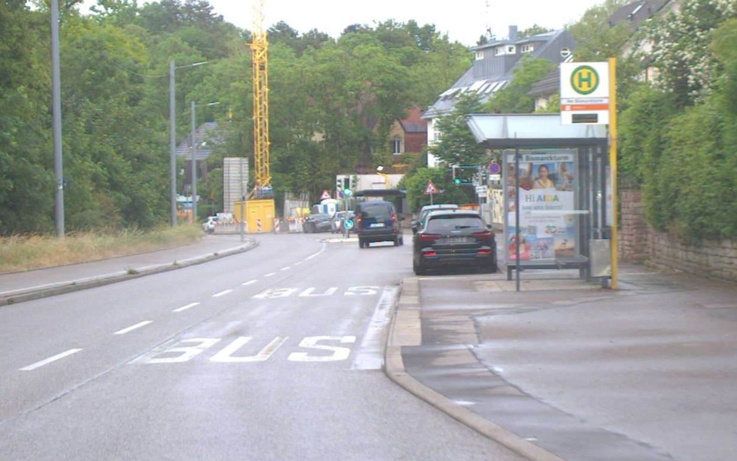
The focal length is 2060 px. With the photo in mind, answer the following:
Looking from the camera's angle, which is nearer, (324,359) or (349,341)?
(324,359)

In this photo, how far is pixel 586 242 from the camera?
119 feet

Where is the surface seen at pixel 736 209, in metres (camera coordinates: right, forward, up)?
(5.75, 32.27, 0.33)

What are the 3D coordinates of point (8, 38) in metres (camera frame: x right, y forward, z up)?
(-11.41, 64.87, 6.03)

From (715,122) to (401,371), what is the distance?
51.2ft

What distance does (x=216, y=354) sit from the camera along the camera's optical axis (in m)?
20.6

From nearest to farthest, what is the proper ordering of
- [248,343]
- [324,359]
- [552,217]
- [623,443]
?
[623,443]
[324,359]
[248,343]
[552,217]

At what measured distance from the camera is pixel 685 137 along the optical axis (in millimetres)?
37117

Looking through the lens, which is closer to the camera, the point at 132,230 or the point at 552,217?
the point at 552,217

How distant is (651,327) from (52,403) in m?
7.59

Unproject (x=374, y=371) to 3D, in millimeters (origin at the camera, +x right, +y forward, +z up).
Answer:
(61, 18772, -1274)

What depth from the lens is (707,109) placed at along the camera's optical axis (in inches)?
1368

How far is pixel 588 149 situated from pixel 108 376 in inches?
753

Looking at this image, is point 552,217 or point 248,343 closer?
point 248,343

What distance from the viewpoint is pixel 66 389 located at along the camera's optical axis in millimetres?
16759

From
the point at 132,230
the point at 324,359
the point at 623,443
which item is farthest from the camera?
the point at 132,230

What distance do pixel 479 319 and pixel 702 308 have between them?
9.51 feet

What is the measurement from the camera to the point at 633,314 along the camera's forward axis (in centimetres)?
2332

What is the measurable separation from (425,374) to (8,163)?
153 feet

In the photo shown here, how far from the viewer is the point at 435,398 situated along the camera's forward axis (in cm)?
1579

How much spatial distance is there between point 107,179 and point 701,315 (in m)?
55.5

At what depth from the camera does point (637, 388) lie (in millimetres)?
15932

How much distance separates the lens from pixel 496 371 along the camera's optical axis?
693 inches
